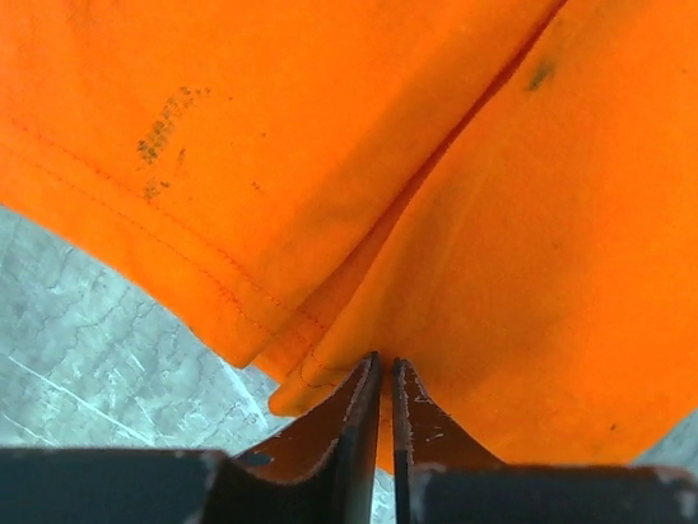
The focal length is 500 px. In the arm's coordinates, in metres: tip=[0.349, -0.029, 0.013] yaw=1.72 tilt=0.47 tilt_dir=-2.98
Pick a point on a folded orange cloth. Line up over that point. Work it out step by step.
Folded orange cloth: at (535, 255)
Where the gripper would land: (386, 364)
Error right in the picture: about 0.042 m
Error up in the picture: about 0.035 m
Picture right, in the arm's axes = (cos(yaw), sin(yaw)) = (cos(1.72), sin(1.72)) = (-0.149, 0.989)
Picture up, in the arm's axes = (-sin(yaw), cos(yaw)) = (-0.989, -0.149)
Move = error right * picture right + error up * picture up = 0.042 * (-0.149, 0.989) + 0.035 * (-0.989, -0.149) = (-0.041, 0.036) m
Target = tip + move = (0.349, -0.029) + (-0.041, 0.036) = (0.308, 0.007) m
Distance to move = sqrt((-0.041)^2 + 0.036^2) = 0.055 m
Lined up before moving (within 0.02 m)? 0.055 >= 0.02, so no
